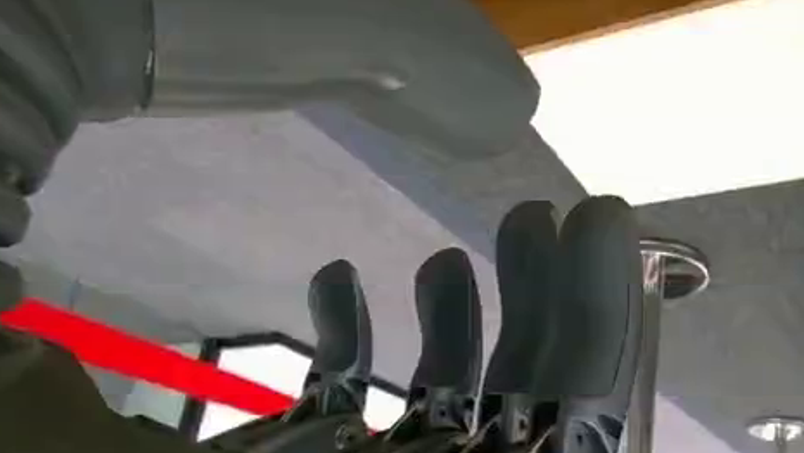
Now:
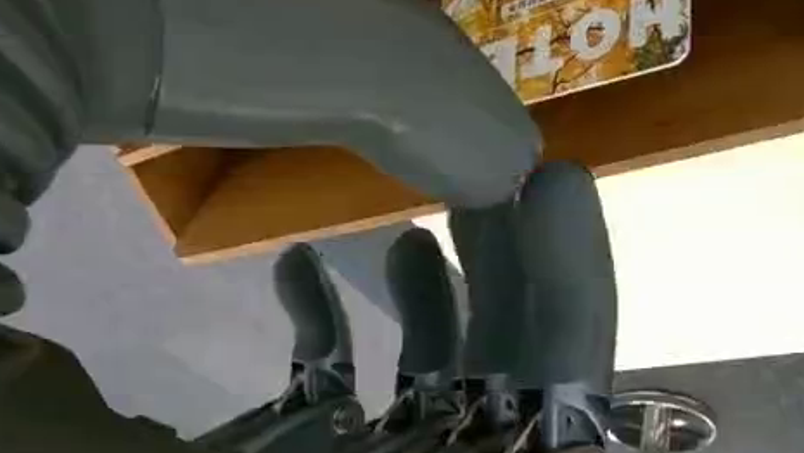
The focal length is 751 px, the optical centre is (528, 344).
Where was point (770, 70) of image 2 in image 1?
out of view
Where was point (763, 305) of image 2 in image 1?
[801, 129]
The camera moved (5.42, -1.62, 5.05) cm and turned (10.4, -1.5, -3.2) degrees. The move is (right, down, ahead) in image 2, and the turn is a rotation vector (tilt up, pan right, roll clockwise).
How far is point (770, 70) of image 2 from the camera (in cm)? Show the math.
Same point in image 1: out of view, so can't triangulate
Estimated depth ≈ 14.4 cm
